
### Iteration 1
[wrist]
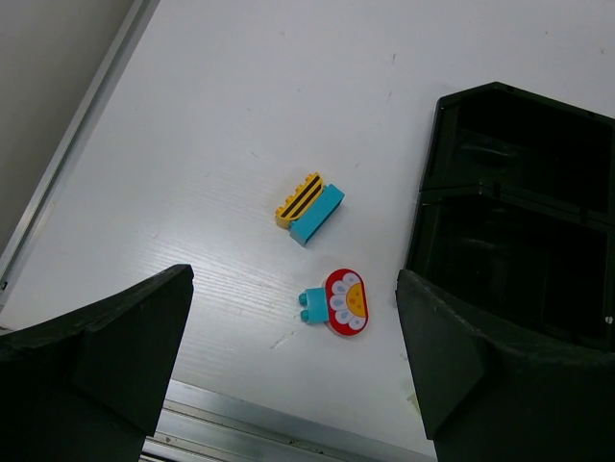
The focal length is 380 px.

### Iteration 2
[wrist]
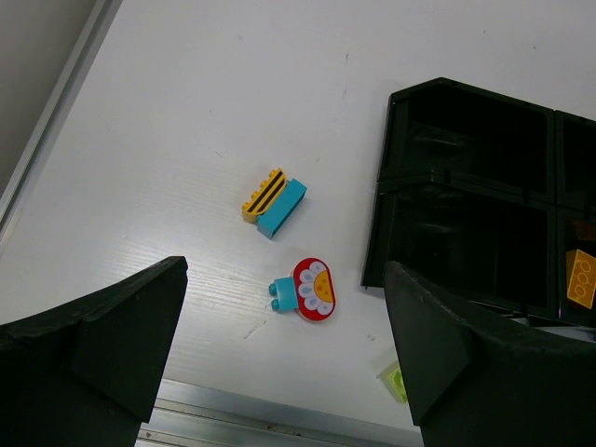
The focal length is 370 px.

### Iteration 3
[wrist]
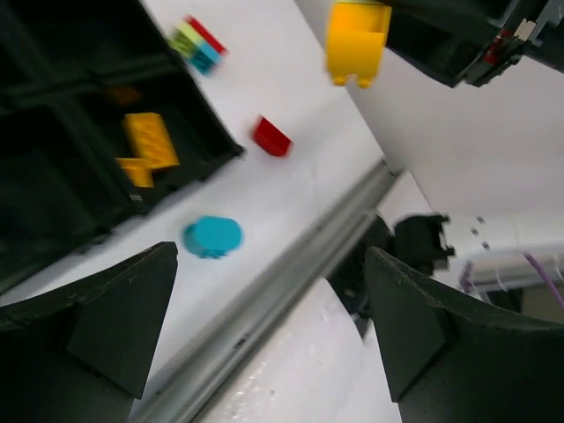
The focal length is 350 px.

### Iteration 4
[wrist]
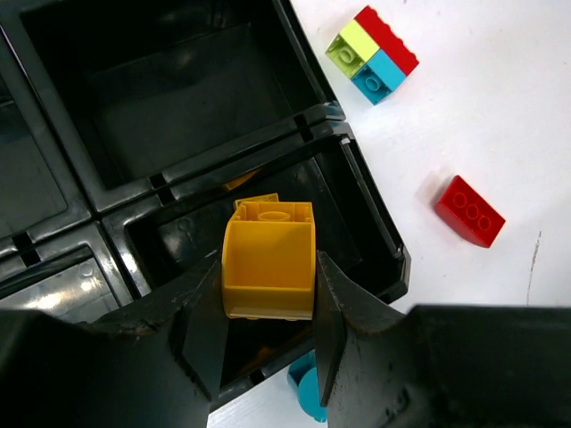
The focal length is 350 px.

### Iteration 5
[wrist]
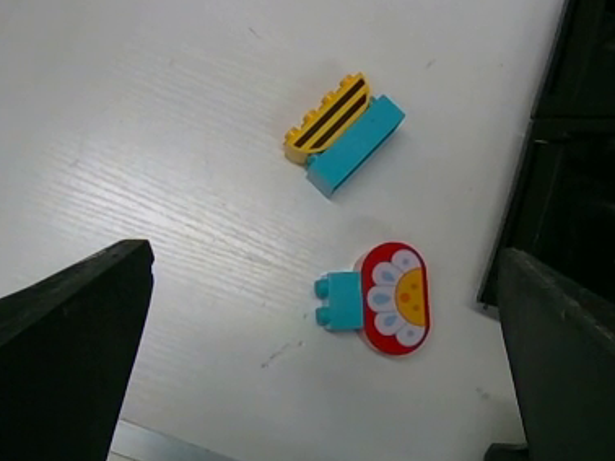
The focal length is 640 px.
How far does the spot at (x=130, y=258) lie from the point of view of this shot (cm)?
14.0 cm or so.

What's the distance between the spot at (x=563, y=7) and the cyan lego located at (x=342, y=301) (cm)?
My estimate is 24.1 cm.

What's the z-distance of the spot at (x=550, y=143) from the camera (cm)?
About 37.5 cm from the camera.

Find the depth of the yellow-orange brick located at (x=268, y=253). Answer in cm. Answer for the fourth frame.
That's 13.6 cm.

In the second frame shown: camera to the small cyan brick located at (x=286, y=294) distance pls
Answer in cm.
It's 36.3 cm away.

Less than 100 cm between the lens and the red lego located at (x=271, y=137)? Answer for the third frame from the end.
yes

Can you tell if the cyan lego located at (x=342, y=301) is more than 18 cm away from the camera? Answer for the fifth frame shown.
yes

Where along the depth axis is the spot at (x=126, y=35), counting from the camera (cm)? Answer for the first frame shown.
Looks like 45.5 cm.

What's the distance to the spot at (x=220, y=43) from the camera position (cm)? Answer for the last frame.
The camera is 40.5 cm from the spot at (x=220, y=43).

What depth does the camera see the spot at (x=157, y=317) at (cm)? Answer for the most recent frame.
Close to 38.2 cm.

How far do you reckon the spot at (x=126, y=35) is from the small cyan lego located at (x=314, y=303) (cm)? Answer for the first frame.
The distance is about 39.5 cm.

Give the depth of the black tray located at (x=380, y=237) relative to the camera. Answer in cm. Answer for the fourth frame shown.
It's about 26.1 cm away.

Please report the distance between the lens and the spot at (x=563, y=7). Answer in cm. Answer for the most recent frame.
40.0 cm.

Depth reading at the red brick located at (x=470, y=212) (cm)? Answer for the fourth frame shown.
Depth: 30.2 cm.

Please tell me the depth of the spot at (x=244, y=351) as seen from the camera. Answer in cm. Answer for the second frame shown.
Looks like 37.3 cm.

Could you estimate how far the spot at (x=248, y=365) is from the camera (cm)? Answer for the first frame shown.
Estimated at 36.8 cm.

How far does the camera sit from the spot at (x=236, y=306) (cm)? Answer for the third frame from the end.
It's 41.4 cm away.

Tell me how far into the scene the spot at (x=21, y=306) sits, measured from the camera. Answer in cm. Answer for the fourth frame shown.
23.4 cm or so.

